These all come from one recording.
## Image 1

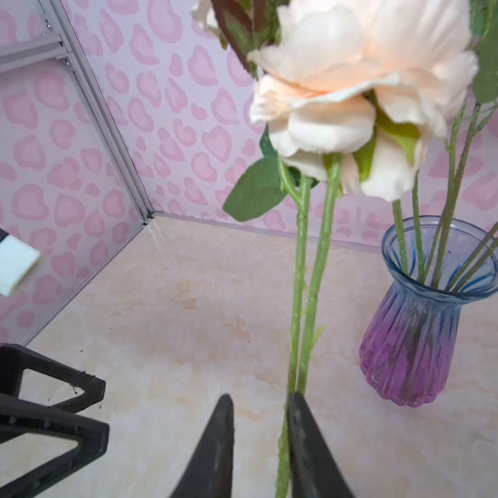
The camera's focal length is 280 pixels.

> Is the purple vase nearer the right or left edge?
Right.
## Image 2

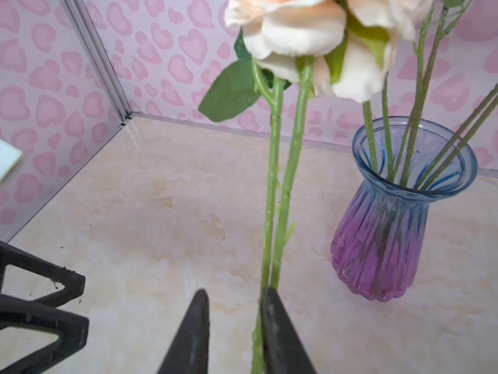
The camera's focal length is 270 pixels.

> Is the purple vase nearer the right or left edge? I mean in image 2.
Right.
